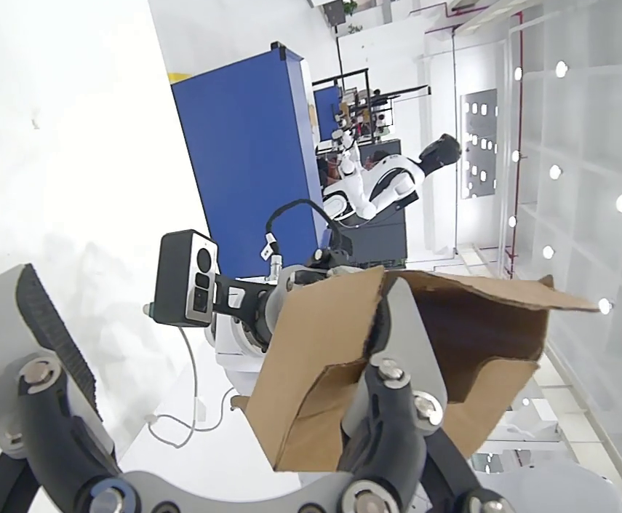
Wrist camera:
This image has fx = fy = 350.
I'd like to know which is nearer the camera: the point at (143,150) or the point at (604,386).
the point at (143,150)
closest to cam between the point at (289,262) and the point at (45,73)?
the point at (45,73)
How far off is the point at (94,458) from whoever took this picture?
roughly 6.2 cm
How much greater is the camera distance to the point at (611,450) than to the point at (326,493)?
roughly 491.2 cm
Say how far the point at (143,150) is from the point at (45,73).
roughly 16.0 cm
